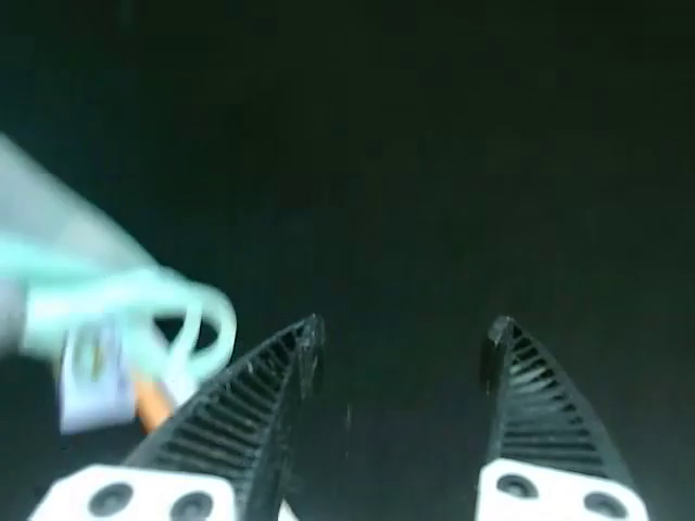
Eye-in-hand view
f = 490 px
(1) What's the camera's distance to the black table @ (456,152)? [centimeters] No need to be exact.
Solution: Approx. 28 cm
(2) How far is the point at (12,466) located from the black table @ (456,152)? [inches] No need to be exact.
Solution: Approx. 11 in
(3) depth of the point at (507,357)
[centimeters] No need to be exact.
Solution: Approx. 11 cm
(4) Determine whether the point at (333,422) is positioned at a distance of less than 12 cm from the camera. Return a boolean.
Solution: False
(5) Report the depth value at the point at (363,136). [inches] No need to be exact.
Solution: Approx. 11 in
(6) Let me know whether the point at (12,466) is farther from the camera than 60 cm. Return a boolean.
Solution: False
